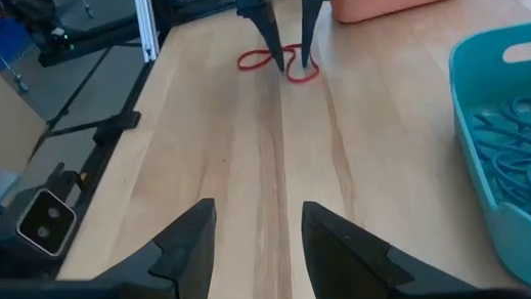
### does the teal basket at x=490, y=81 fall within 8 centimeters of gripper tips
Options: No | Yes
No

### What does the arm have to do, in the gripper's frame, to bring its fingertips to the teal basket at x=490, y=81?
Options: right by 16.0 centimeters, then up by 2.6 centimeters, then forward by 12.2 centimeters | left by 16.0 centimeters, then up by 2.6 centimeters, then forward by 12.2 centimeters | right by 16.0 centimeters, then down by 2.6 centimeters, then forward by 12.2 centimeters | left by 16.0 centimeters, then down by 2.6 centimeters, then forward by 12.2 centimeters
right by 16.0 centimeters, then up by 2.6 centimeters, then forward by 12.2 centimeters

